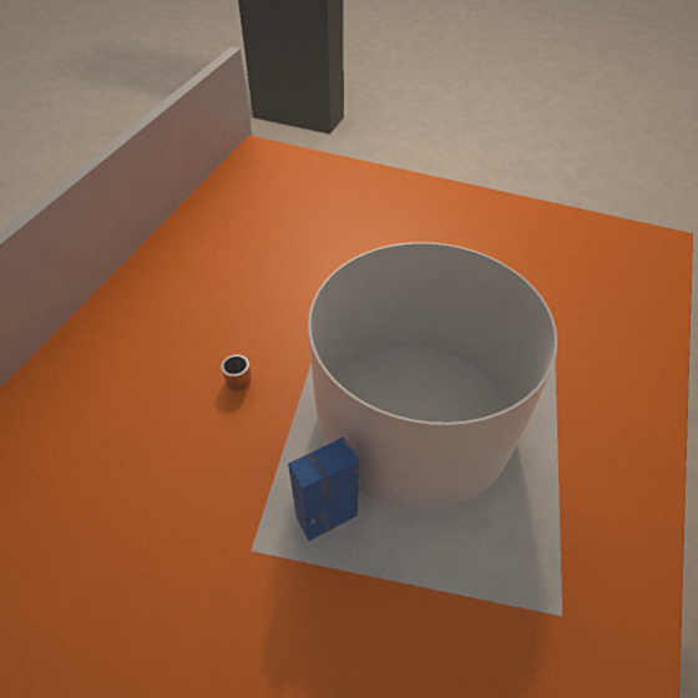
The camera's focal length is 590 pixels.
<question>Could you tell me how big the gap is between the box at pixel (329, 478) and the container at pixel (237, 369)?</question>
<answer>197 mm</answer>
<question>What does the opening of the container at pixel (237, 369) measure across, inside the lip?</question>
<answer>30 mm</answer>
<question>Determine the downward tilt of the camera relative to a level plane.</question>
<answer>49°</answer>
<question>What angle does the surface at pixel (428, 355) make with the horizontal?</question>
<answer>0°</answer>
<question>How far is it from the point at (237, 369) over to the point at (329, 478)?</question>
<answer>284 mm</answer>
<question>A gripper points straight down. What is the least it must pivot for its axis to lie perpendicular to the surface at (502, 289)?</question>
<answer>90°</answer>
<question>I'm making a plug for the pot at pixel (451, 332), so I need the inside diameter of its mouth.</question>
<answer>252 mm</answer>
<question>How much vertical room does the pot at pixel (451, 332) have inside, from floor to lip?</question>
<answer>180 mm</answer>
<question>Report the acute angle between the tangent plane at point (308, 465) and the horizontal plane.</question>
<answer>0°</answer>
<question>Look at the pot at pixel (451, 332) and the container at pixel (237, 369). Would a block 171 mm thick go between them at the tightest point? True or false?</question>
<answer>False</answer>
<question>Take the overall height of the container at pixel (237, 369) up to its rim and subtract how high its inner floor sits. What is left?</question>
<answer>31 mm</answer>
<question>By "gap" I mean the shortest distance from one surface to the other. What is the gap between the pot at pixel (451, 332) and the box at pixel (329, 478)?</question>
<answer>10 mm</answer>
